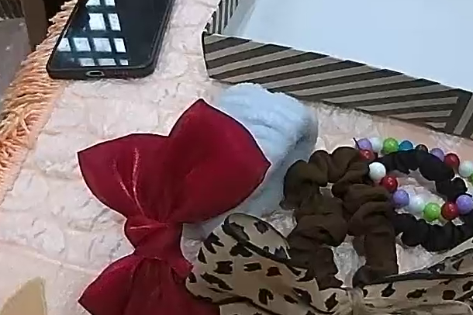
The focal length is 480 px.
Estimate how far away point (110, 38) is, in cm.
29.5
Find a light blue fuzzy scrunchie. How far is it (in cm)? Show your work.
Position in the image: (281, 125)
Endpoints: (260, 85), (278, 206)
Apparent size = √((278 - 260)² + (206 - 85)²) = 122 px
True size ≈ 5.9 cm
Distance = focal length · true size / apparent size = 480 · 5.9 / 122 = 23.2 cm
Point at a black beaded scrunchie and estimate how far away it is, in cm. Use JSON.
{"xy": [445, 237], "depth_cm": 22.0}
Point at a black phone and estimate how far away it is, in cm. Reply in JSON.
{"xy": [113, 34], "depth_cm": 29.7}
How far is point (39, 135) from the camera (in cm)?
26.2
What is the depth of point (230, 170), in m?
0.20
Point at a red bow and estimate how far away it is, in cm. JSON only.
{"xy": [191, 174], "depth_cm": 19.9}
